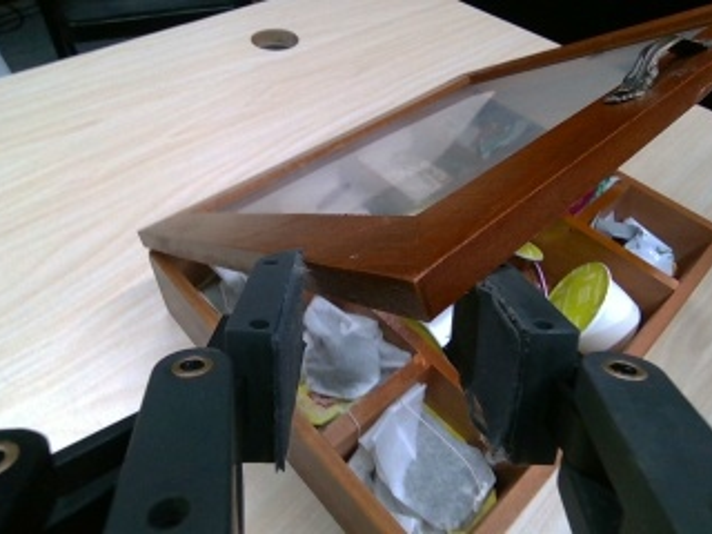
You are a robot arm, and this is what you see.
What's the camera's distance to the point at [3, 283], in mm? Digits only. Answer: 275
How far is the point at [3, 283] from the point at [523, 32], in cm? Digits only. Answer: 56.2
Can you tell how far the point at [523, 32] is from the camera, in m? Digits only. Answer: 0.557
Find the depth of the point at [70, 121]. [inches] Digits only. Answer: 15.0
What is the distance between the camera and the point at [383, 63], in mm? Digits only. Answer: 484
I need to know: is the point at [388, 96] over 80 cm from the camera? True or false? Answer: false
